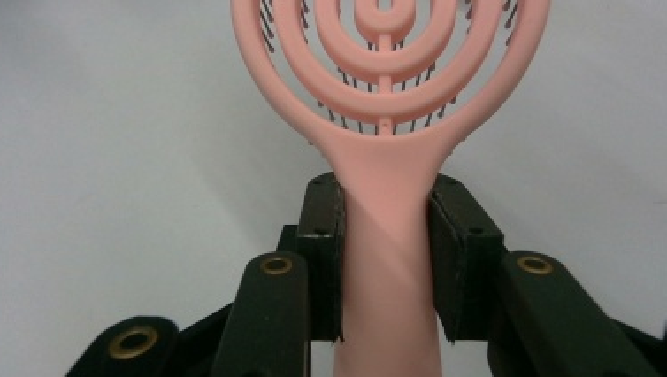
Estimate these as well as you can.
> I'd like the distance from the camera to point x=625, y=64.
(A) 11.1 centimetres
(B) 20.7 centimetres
(B) 20.7 centimetres
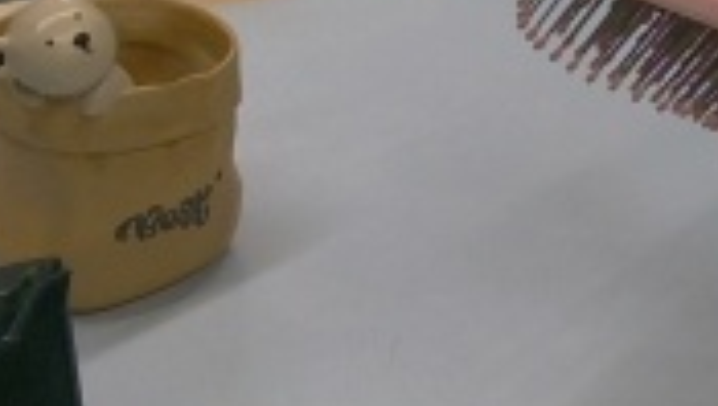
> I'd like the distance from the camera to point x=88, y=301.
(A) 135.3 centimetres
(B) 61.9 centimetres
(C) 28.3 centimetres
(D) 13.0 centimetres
(C) 28.3 centimetres
